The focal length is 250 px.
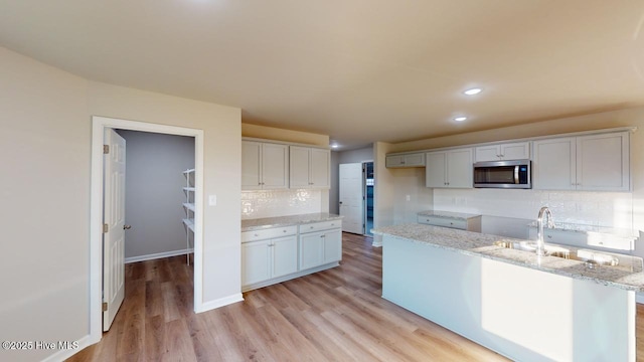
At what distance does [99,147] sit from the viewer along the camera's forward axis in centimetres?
235

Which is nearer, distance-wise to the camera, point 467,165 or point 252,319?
point 252,319

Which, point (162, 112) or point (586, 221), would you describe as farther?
point (586, 221)

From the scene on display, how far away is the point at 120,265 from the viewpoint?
293 cm

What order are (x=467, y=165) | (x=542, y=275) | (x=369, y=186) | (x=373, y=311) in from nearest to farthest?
(x=542, y=275), (x=373, y=311), (x=467, y=165), (x=369, y=186)

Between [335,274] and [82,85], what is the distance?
3.80m

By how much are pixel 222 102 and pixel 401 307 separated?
319 centimetres

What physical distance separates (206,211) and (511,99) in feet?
12.0

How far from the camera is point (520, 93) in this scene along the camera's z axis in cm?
260

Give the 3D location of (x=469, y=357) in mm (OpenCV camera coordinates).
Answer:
(1258, 1507, 2160)

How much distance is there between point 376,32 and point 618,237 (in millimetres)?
3766

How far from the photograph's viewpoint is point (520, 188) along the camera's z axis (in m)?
3.73

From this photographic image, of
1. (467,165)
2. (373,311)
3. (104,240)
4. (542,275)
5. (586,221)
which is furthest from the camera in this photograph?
(467,165)

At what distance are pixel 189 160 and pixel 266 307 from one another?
11.5ft

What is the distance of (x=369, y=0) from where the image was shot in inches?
50.9

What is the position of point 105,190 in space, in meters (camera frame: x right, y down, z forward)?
(-2.10, 0.09, 2.45)

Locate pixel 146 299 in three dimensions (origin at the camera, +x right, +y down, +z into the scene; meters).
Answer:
(-2.20, 1.48, 3.18)

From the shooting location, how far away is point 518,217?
4.04 meters

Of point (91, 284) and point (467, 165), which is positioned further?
point (467, 165)

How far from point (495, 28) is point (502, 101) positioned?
1.69m

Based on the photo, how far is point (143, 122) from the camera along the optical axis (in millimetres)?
2559

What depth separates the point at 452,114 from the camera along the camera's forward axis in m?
3.43

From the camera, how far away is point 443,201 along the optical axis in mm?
5090
